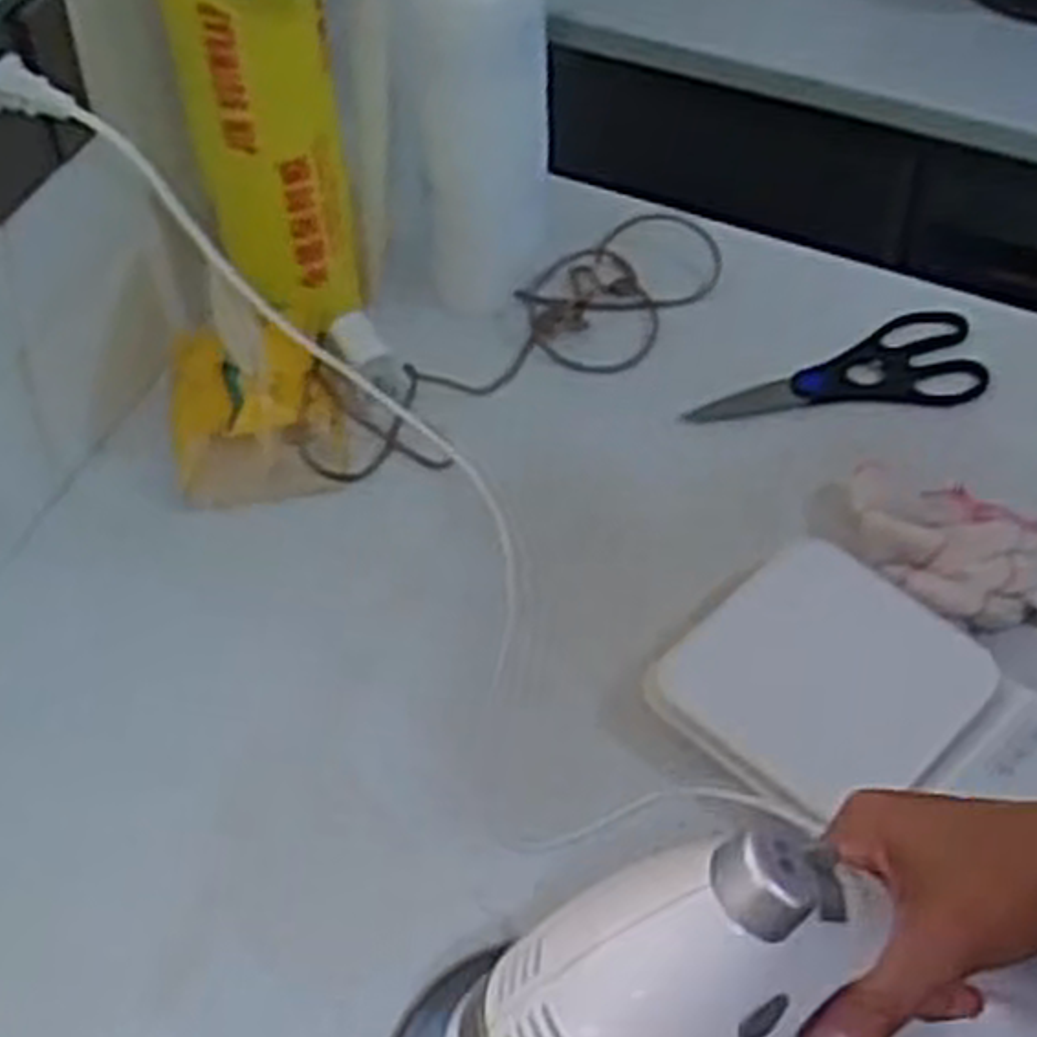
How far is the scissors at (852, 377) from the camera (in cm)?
93.3
